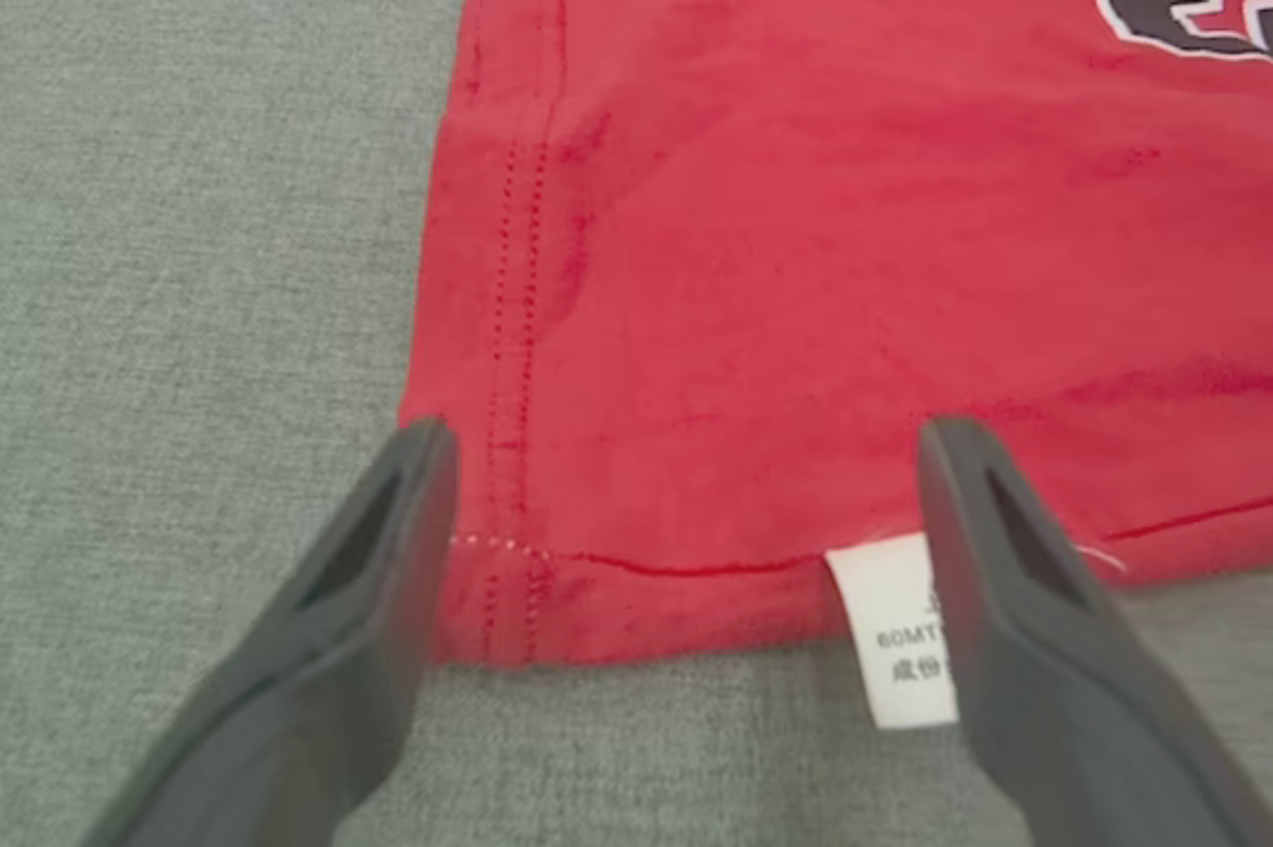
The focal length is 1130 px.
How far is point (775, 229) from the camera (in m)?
0.200
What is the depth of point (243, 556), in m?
0.157
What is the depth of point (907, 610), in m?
0.141
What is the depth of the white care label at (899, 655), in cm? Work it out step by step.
Actual size: about 2.5 cm
Opposite edges: (875, 543), (916, 727)
Apparent size = sqrt((916 - 875)^2 + (727 - 543)^2) = 189 px
Distance = focal length * actual size / apparent size = 1130 * 2.5 / 189 = 14.9 cm
